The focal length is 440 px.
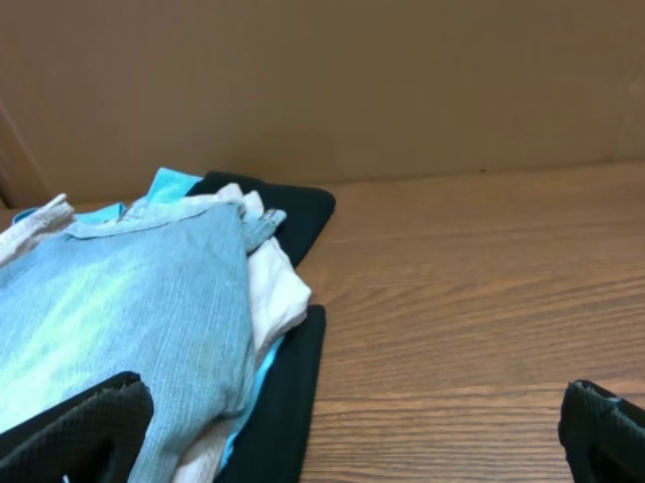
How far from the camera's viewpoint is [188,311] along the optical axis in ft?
0.967

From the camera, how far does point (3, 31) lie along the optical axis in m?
0.532

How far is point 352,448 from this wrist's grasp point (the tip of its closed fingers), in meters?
0.192

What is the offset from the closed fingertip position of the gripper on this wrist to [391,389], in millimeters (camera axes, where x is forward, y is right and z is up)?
(202, 41, -68)

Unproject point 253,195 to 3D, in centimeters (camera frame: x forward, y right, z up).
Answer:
(53.2, -8.2, 5.6)

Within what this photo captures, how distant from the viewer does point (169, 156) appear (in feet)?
2.015

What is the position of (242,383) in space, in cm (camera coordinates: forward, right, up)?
(27.4, -4.9, -8.8)

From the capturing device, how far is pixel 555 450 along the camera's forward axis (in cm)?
24.1

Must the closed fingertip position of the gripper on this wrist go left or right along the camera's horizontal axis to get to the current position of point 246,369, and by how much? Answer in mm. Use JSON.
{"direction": "left", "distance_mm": 55}

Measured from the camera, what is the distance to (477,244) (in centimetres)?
43.8

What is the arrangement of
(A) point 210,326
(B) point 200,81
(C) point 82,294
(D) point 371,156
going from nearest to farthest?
(A) point 210,326 → (C) point 82,294 → (B) point 200,81 → (D) point 371,156

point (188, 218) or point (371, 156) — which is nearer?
point (188, 218)

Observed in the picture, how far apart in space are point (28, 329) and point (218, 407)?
17.2 centimetres

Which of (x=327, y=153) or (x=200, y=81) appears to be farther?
(x=327, y=153)

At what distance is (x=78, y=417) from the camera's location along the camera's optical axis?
0.249ft

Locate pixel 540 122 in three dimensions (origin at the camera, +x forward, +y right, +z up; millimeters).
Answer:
(550, 287, 156)

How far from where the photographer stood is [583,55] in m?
0.498

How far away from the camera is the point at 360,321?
362 mm

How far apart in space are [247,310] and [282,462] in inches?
3.96

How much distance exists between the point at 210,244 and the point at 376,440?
0.652ft

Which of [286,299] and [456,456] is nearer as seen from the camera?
[456,456]

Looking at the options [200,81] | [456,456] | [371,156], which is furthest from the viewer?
[371,156]

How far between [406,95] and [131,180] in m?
0.401

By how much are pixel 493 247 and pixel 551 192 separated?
0.503ft

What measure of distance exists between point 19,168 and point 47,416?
0.695 metres

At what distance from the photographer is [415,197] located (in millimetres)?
547

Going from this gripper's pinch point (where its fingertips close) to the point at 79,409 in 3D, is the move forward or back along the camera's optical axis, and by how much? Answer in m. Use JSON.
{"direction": "back", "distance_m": 0.018}
